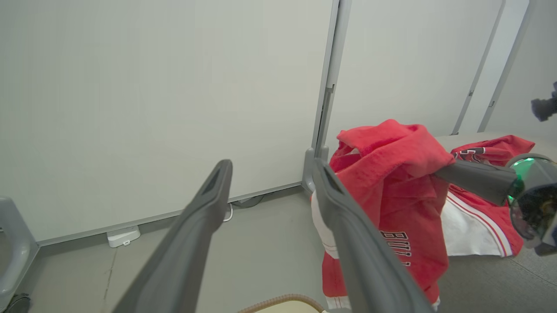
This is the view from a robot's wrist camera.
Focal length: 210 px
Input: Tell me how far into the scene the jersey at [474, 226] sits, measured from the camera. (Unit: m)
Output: 0.355m
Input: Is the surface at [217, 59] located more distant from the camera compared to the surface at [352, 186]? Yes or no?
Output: yes
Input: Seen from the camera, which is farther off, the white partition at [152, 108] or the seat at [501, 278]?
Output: the white partition
